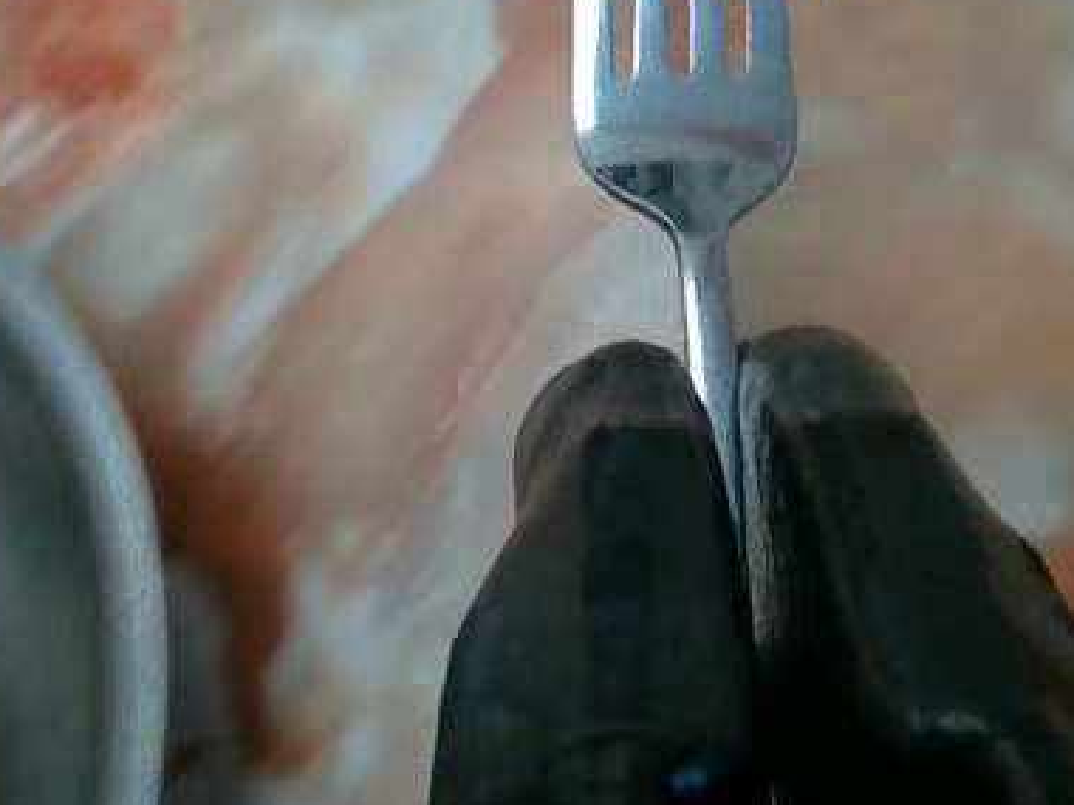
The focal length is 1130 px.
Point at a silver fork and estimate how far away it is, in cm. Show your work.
Pixel: (691, 145)
Edges: (579, 150), (796, 132)
Size in the image = √((796 − 579)² + (150 − 132)²) = 218 px
Actual size ≈ 2.5 cm
Depth = focal length × actual size / size in the image = 1130 × 2.5 / 218 = 13.0 cm
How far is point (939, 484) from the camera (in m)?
0.070
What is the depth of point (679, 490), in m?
0.071
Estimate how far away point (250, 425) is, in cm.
17.4
